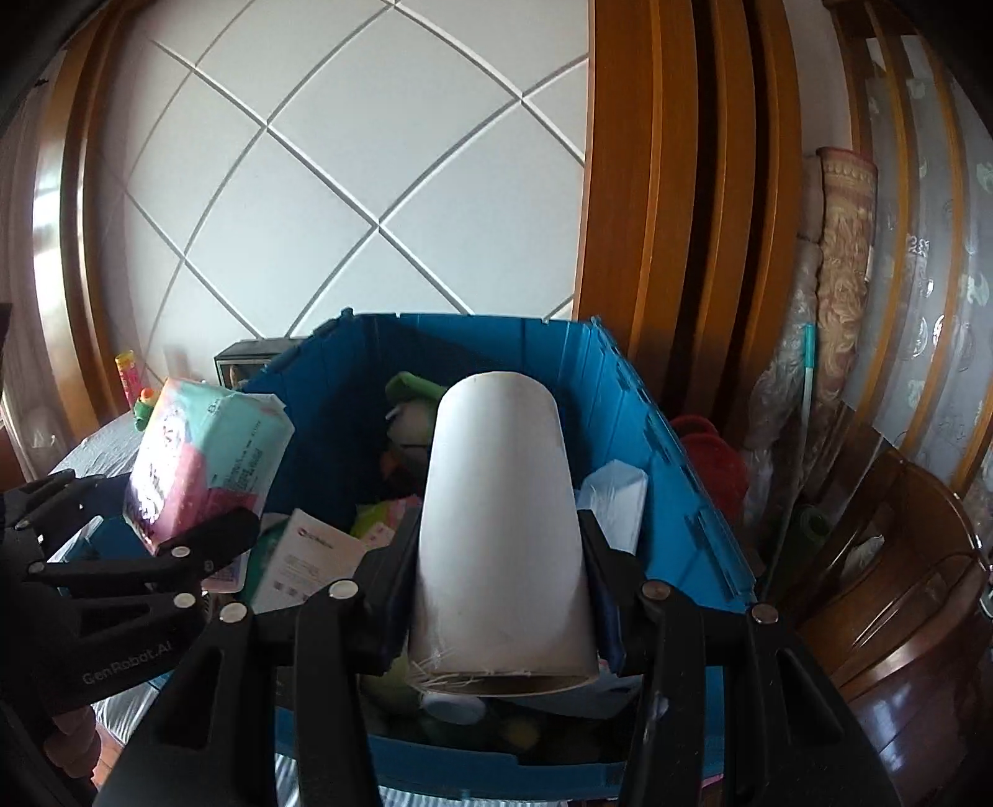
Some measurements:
(1) The white paper roll at column 501, row 601 less wide than 3.1 cm?
a. Yes
b. No
Solution: b
